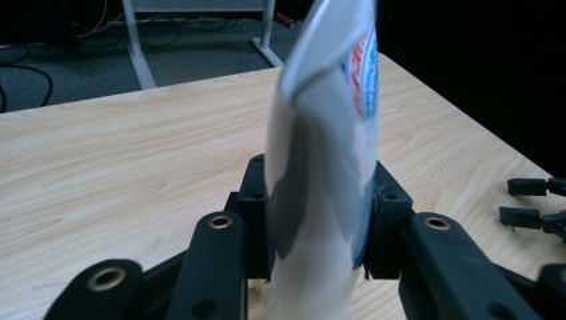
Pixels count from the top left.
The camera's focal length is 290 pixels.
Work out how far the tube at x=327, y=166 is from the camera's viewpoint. 6.6 cm.
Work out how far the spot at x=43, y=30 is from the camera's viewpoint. 126.5 cm.
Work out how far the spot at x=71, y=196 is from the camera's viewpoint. 28.8 cm.
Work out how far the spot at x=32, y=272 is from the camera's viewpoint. 23.9 cm.
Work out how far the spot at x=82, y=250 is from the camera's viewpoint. 25.7 cm.
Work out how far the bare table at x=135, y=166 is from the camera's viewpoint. 32.7 cm.
